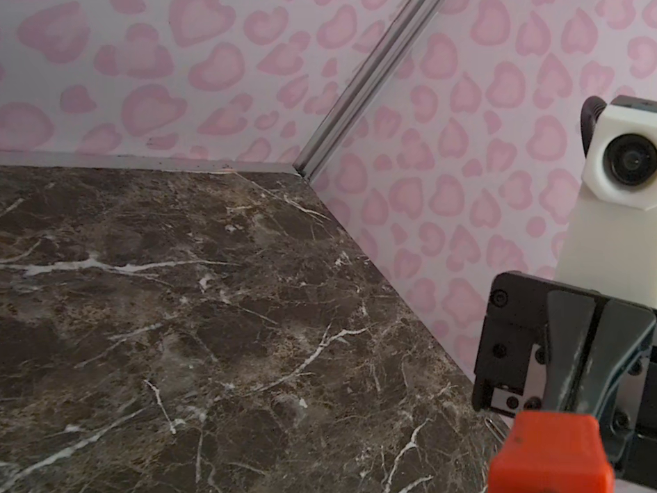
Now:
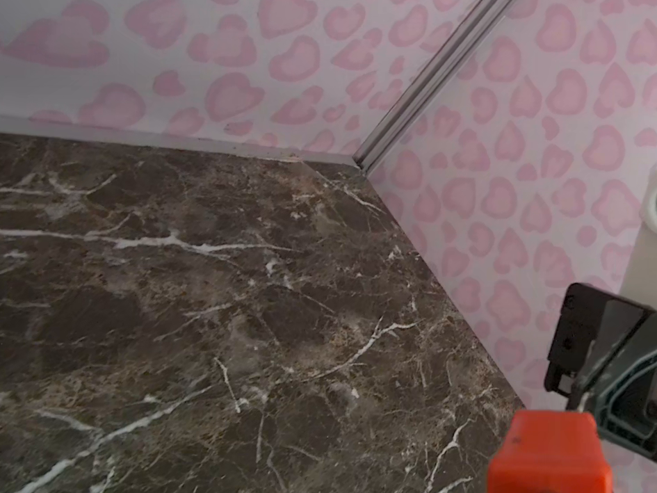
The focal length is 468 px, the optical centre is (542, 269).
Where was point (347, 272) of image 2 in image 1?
[290, 282]
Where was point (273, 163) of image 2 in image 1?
[204, 175]
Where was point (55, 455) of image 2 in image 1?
out of view
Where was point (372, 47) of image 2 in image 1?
[301, 50]
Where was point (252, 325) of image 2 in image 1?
[186, 343]
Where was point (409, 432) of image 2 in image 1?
[364, 437]
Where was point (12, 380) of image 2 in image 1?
out of view
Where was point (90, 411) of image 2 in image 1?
[3, 446]
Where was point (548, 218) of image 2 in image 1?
[497, 212]
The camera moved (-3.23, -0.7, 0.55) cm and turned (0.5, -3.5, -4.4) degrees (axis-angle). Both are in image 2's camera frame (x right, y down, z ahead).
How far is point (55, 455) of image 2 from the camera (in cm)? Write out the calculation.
In image 1: out of view, so can't triangulate
Depth ≈ 31.5 cm
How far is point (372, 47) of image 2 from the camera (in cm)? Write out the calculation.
In image 1: (301, 50)
Lens distortion: small, but non-square pixels can throw off triangulation
Depth ≈ 70.1 cm
